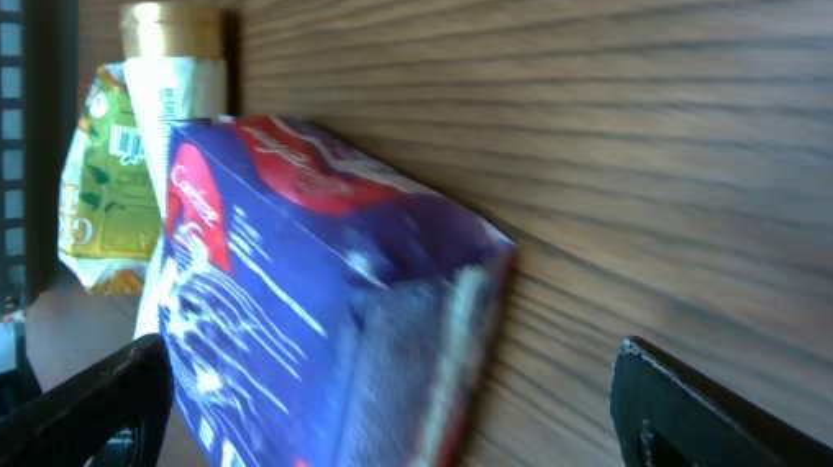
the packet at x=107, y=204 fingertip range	27 centimeters
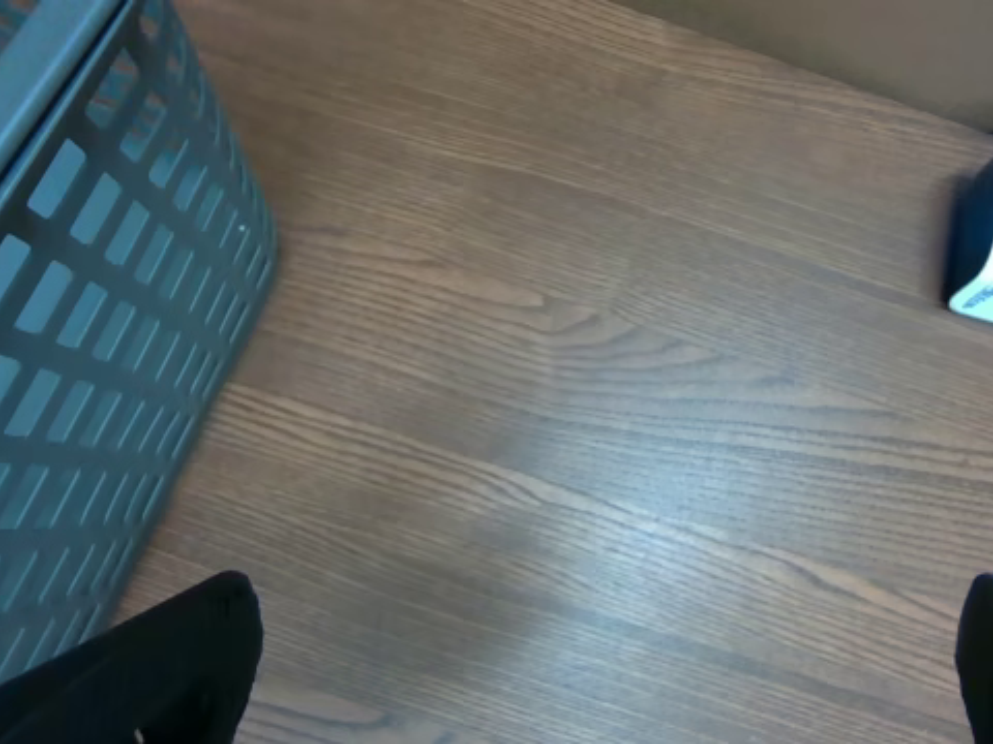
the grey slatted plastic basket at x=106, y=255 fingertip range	26 centimeters
